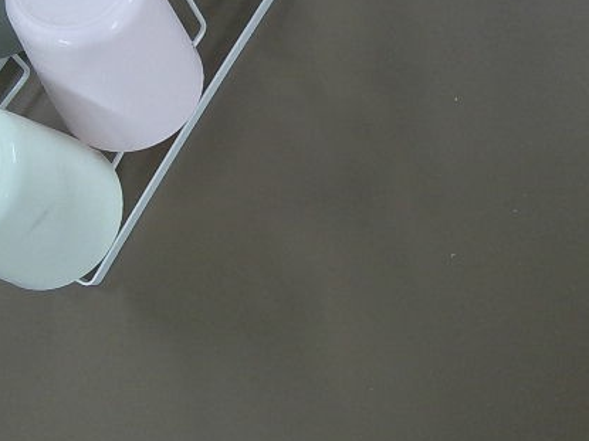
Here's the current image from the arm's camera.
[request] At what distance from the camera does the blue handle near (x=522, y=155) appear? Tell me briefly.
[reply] This photo doesn't show any blue handle.
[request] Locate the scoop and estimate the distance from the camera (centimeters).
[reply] I don't see any scoop in this image.
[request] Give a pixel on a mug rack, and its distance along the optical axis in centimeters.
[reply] (x=153, y=183), 38.9 cm
